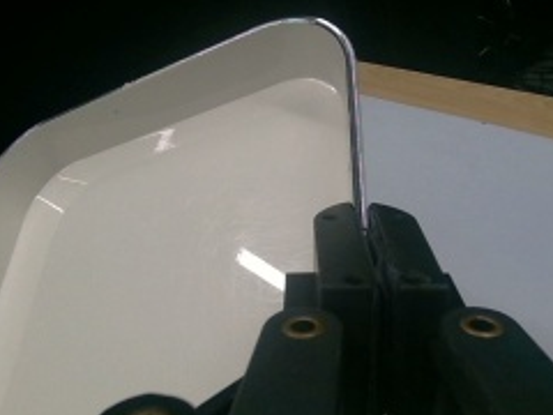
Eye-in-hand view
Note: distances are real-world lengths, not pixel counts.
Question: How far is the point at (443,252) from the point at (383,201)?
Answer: Straight line: 6.8 centimeters.

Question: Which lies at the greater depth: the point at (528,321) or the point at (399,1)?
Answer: It would be the point at (399,1).

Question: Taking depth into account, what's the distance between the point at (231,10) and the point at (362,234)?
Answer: I'd say 118.0 centimeters.

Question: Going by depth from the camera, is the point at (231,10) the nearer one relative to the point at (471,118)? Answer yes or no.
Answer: no

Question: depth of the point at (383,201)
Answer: It's roughly 36.0 centimeters from the lens.

